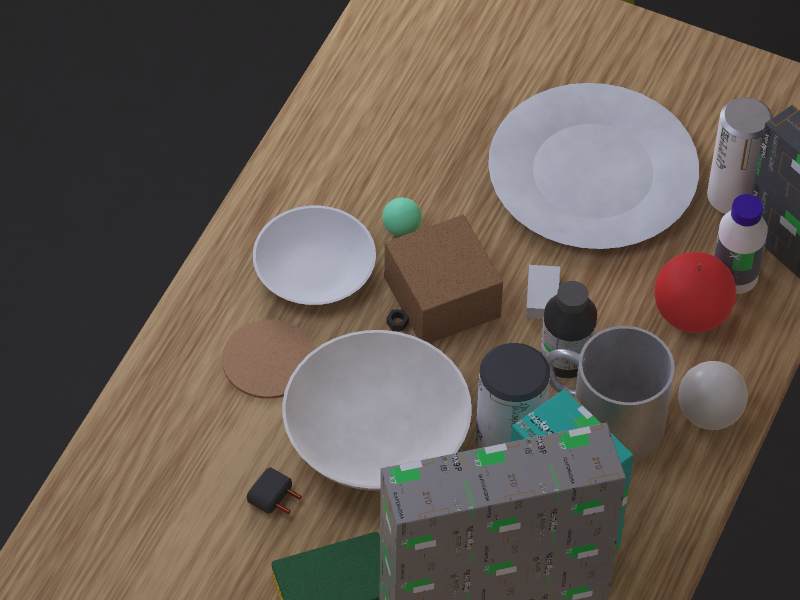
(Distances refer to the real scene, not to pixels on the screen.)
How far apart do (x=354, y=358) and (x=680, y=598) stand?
0.395 meters

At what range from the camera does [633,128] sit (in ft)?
9.398

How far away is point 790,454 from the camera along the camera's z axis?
12.154 ft

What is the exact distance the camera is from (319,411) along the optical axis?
2.648 meters

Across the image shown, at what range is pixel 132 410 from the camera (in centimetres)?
266.2

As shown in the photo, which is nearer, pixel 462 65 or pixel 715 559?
pixel 462 65

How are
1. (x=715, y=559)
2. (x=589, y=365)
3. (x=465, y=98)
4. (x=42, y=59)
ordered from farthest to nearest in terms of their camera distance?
1. (x=42, y=59)
2. (x=715, y=559)
3. (x=465, y=98)
4. (x=589, y=365)

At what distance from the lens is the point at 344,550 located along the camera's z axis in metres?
2.540

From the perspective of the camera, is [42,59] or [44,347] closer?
[44,347]

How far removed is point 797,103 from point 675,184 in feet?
0.597

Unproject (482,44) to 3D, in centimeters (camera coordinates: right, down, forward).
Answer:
(8.9, -27.5, 293.8)

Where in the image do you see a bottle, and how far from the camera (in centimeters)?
(743, 241), 268.3 centimeters

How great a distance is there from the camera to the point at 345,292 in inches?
107.48

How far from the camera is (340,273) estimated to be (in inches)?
108.48

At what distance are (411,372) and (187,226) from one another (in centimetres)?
130.4

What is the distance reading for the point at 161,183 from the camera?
155.99 inches

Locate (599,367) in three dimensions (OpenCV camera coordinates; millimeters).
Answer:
(193, 65, 2643)

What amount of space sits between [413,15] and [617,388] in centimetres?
52.5

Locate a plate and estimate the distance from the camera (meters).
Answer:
(593,165), 2.839 meters
